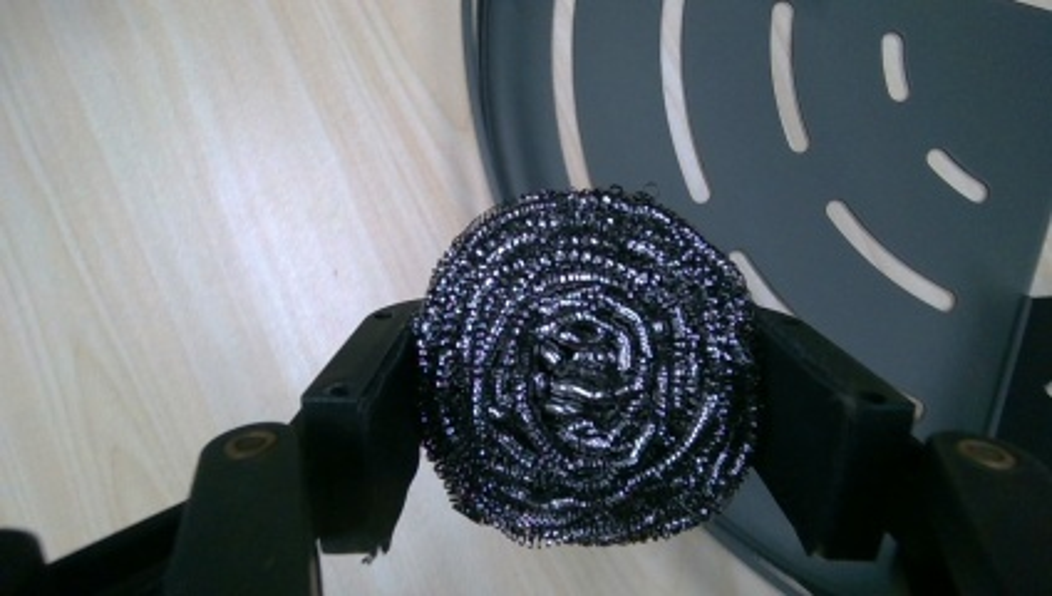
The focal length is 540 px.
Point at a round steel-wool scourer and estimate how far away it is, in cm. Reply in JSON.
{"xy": [581, 326], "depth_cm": 7.1}
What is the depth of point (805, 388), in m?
0.07
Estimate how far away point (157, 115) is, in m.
0.20
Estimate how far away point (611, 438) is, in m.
0.07
